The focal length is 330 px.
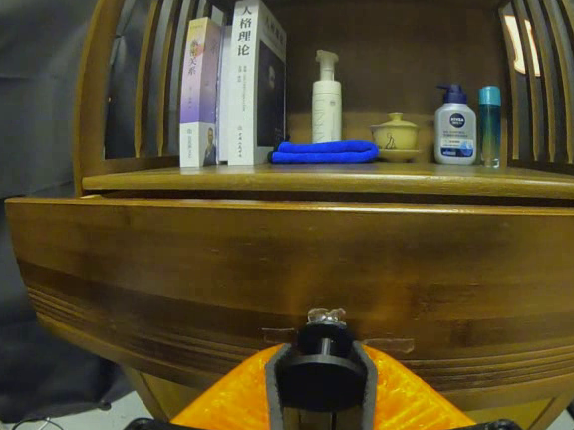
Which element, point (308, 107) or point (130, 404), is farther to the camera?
point (130, 404)

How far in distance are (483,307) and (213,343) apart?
0.154 metres

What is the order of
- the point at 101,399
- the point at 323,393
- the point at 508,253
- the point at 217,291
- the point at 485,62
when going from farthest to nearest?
the point at 101,399, the point at 485,62, the point at 217,291, the point at 508,253, the point at 323,393

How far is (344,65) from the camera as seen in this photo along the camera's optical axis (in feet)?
1.712

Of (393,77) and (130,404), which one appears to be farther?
(130,404)

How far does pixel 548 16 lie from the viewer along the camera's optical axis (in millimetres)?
240

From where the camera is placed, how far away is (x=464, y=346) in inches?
5.76

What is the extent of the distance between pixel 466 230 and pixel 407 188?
0.079 m

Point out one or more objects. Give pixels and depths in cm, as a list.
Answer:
- round dark knob (321, 367): 11.2 cm

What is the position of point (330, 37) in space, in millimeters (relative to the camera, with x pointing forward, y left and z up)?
(517, -67, 378)

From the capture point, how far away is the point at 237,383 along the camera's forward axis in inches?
4.11

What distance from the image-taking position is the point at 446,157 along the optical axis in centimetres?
42.2

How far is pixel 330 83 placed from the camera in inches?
17.27

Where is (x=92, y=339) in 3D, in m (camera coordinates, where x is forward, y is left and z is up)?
(0.212, 0.162, -0.112)

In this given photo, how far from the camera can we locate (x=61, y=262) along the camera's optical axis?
0.206 m

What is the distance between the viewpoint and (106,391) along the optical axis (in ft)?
2.412

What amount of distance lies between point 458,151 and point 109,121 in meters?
0.874

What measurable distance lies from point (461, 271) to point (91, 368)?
0.987 meters
